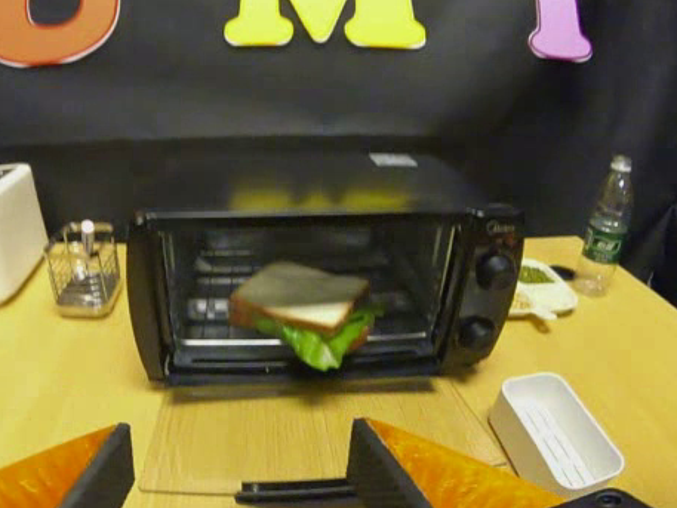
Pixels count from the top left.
1. Let me know the depth of the spot at pixel column 39, row 474. Give it in cm. No need to be exact.
9
2. At what distance from the camera does the spot at pixel column 289, row 496 appear? Give it in cm. No need to be exact.
29
3. Work out how far the spot at pixel column 28, row 379 is from the camera's viewpoint. Give it in cm. No need to be exact.
39
4. Of the spot at pixel column 368, row 95 and the spot at pixel column 625, row 333, is the latter farther from the camera?
No.
5. Identify whichever of the spot at pixel column 203, row 437 and the spot at pixel column 381, row 335 lies farther from the camera.
spot at pixel column 381, row 335
